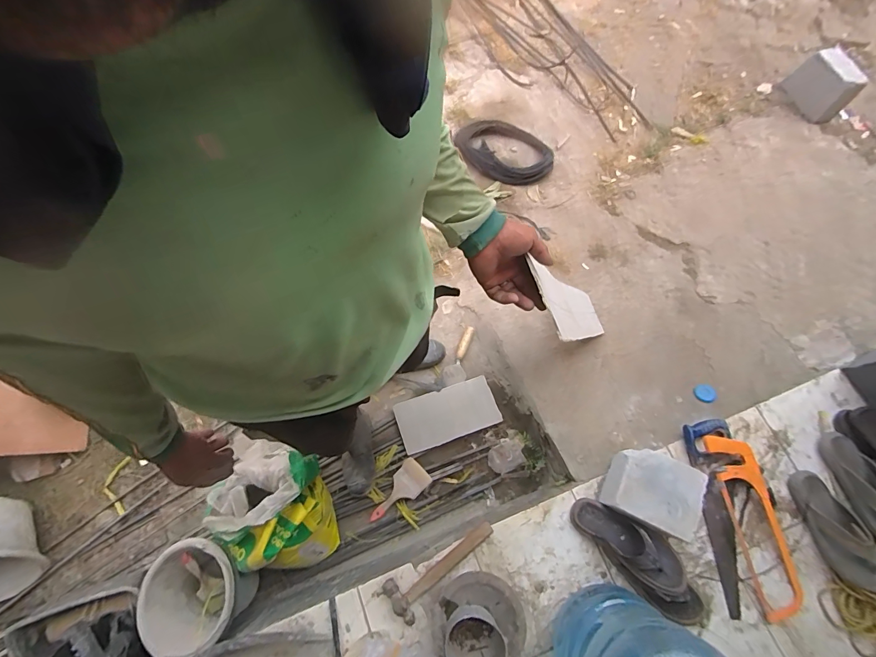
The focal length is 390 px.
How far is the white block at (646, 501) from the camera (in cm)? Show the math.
Edges: (605, 473), (702, 516)
Physical span ≈ 27.5 cm
Span in pixels = sqrt((702 - 605)^2 + (516 - 473)^2) = 106 px
Distance from the camera = focal length * physical span / span in pixels = 390 * 27.5 / 106 = 101.2 cm
